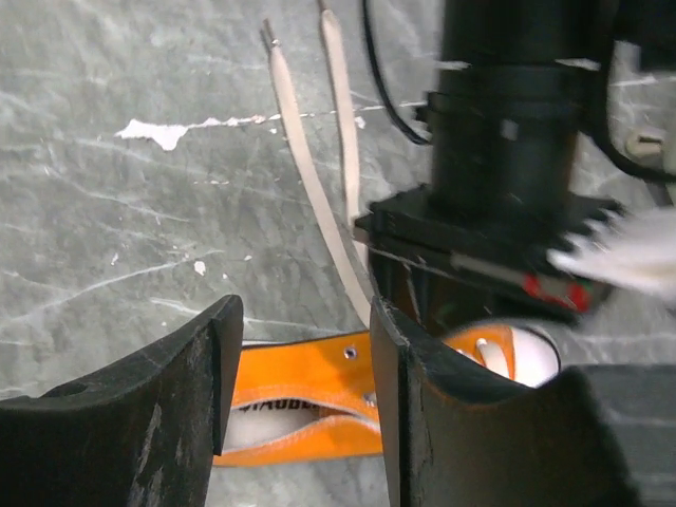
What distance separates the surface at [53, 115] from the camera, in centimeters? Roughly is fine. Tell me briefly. From the viewpoint of this photo, the surface at [53, 115] is 25 centimeters away.
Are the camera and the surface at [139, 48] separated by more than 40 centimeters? no
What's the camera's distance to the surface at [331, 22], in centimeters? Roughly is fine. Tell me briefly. Seen from the camera, the surface at [331, 22] lies at a depth of 31 centimeters.
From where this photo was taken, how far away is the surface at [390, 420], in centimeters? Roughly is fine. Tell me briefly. Looking through the camera, the surface at [390, 420] is about 10 centimeters away.
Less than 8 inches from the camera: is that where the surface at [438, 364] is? yes
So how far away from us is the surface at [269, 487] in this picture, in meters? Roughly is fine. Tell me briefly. From where the picture was taken, the surface at [269, 487] is about 0.27 meters away.
